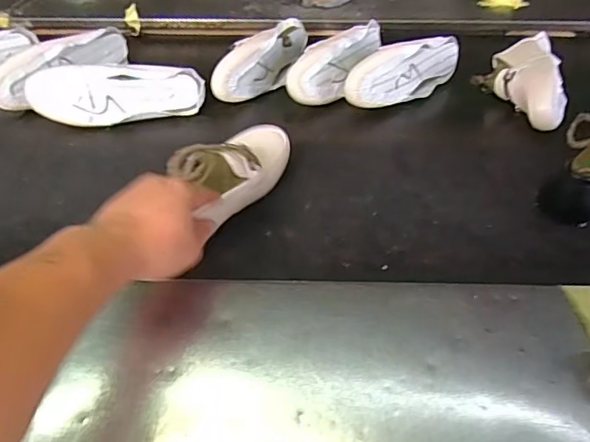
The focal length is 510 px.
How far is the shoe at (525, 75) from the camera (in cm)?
79.3
